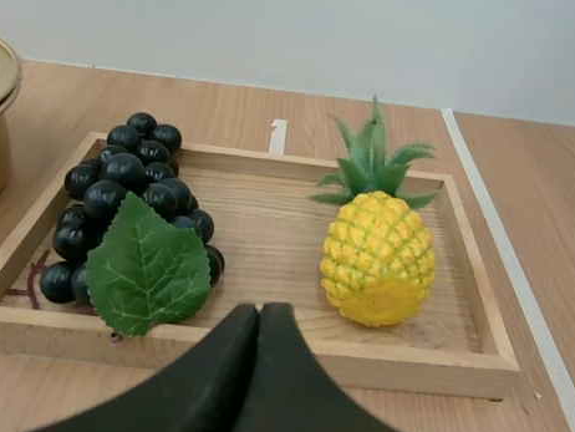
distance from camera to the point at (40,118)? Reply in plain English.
From the lens, the point at (40,118) is about 16 in away.
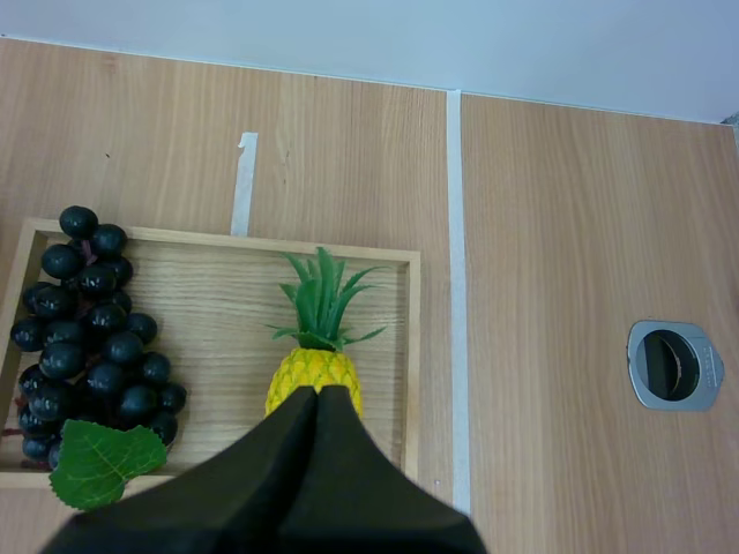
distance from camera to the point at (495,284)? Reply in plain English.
From the lens, the point at (495,284) is about 14 in away.
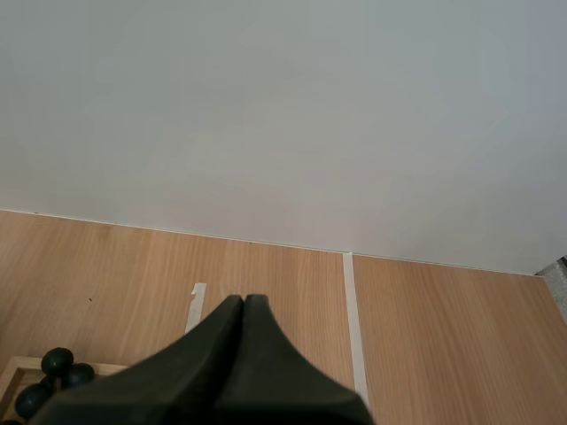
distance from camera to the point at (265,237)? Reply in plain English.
From the lens, the point at (265,237) is about 16 in away.
